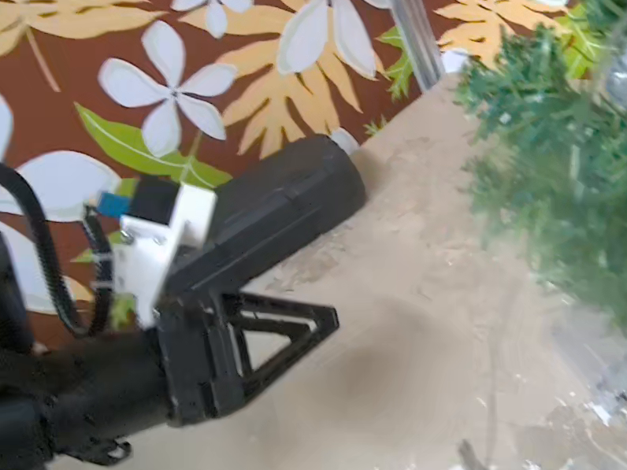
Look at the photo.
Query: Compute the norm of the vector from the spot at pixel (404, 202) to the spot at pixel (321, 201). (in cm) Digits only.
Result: 9.7
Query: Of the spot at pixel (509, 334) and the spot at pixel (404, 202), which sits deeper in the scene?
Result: spot at pixel (404, 202)
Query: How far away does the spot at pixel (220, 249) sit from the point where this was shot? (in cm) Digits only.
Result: 64.2
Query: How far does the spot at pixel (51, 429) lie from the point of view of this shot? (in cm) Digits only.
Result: 31.7
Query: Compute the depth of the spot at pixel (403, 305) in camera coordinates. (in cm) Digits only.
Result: 50.4
